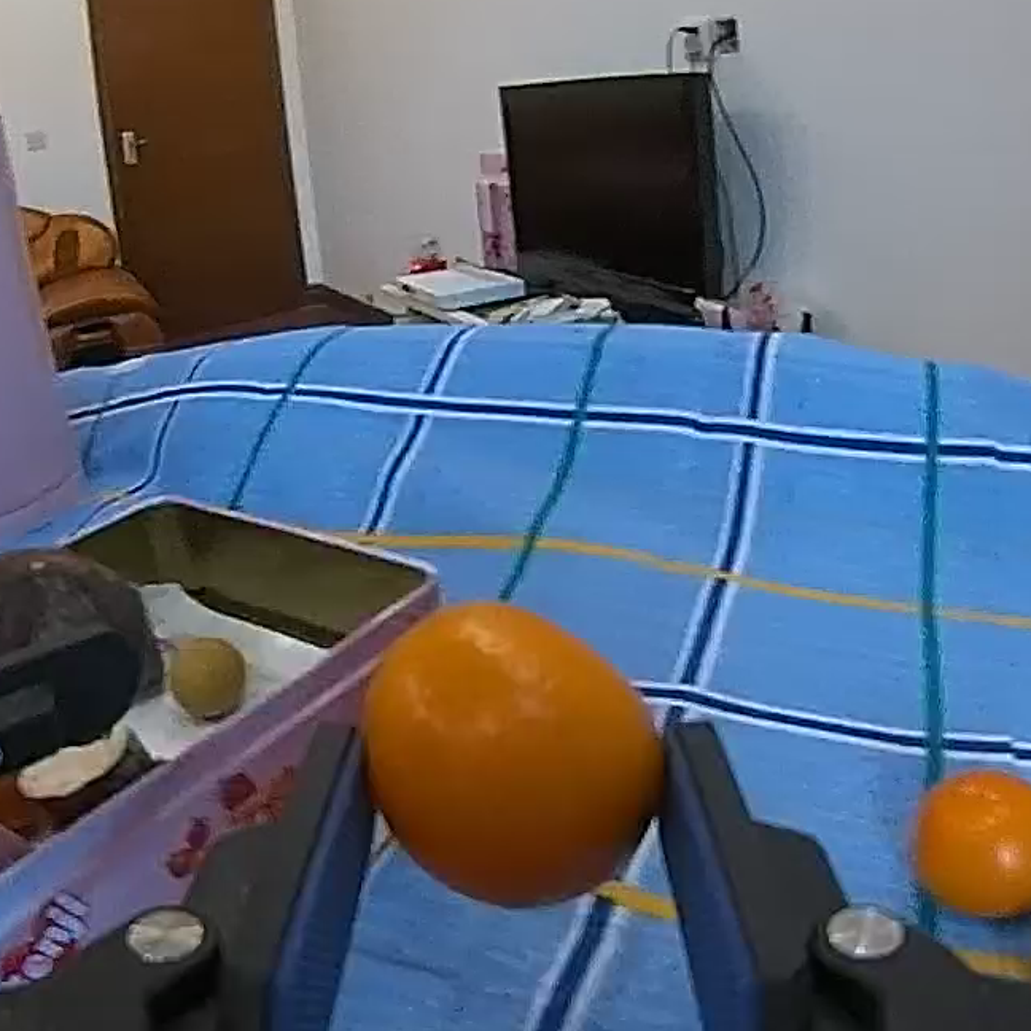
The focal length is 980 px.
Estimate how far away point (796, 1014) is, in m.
0.068
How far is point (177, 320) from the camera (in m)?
4.332
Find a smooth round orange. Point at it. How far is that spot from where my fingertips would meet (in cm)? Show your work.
Where the fingertips would meet: at (516, 775), depth ≈ 12.9 cm
Smooth round orange: at (514, 750), depth ≈ 10.4 cm
Forward = object depth − fingertip depth = 10.4 − 12.9 = -2.5 cm
Right of the fingertips ≈ 0.0 cm
Down from the fingertips ≈ -1.0 cm
Distance = √(forward² + right² + down²) = √((-2.5)² + 0.0² + (-1.0)²) = 2.7 cm
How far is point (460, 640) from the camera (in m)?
0.114
